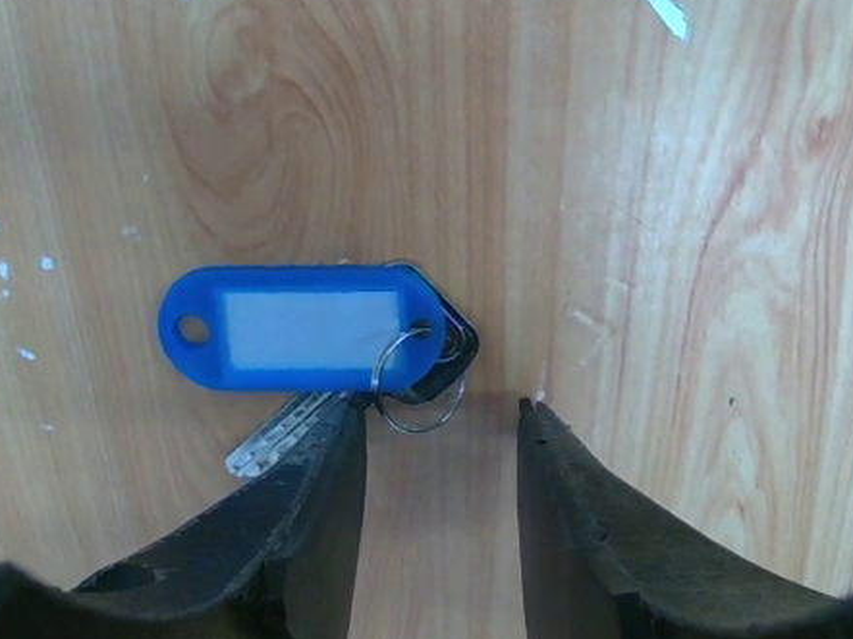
the blue plastic tag est. width ... 21 mm
depth reading for the blue plastic tag ... 138 mm
the blue plastic tag maximum length ... 48 mm
